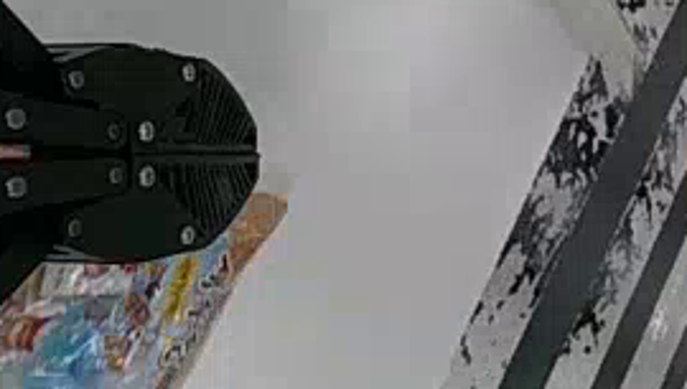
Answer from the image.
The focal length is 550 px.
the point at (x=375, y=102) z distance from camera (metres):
0.336
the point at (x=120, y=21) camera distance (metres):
0.249
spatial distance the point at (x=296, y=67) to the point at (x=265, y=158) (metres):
0.052
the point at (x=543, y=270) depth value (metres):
1.887
